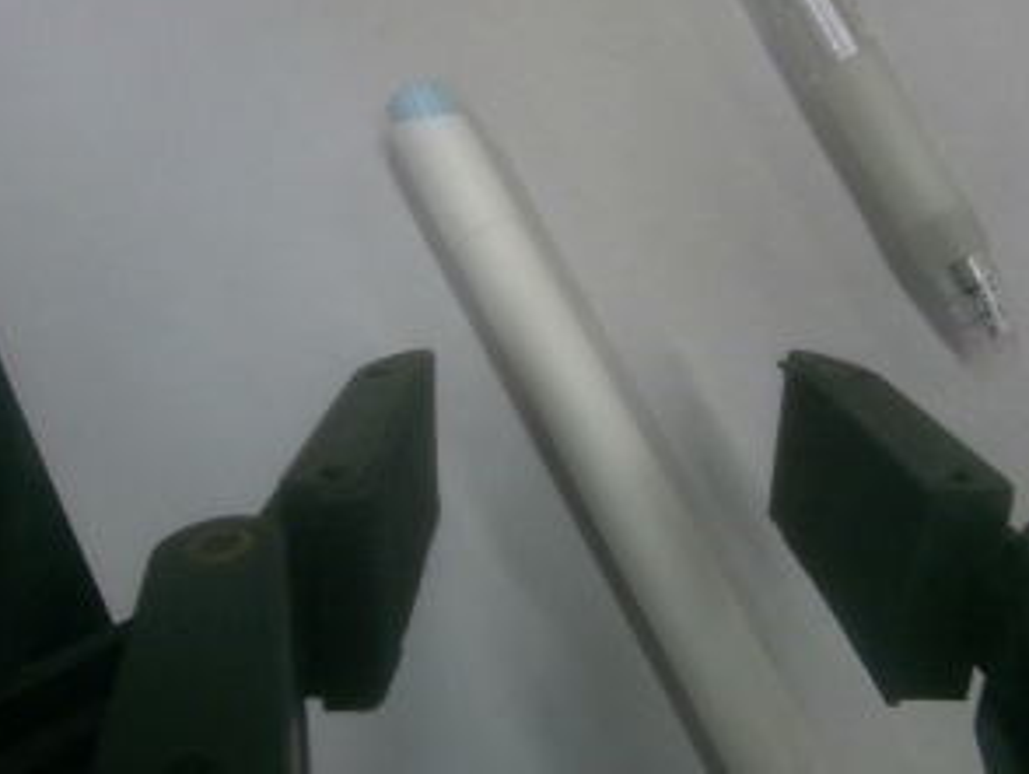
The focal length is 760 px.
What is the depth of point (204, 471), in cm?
12.5
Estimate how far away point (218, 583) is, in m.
0.061
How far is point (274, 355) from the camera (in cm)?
12.8
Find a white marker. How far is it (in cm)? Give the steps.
Pixel: (568, 408)
Edges: (563, 457), (633, 418)
Span in the image = √((633 − 563)² + (457 − 418)²) = 80 px
True span ≈ 1.3 cm
Distance = focal length × true span ÷ span in the image = 760 × 1.3 ÷ 80 = 12.3 cm
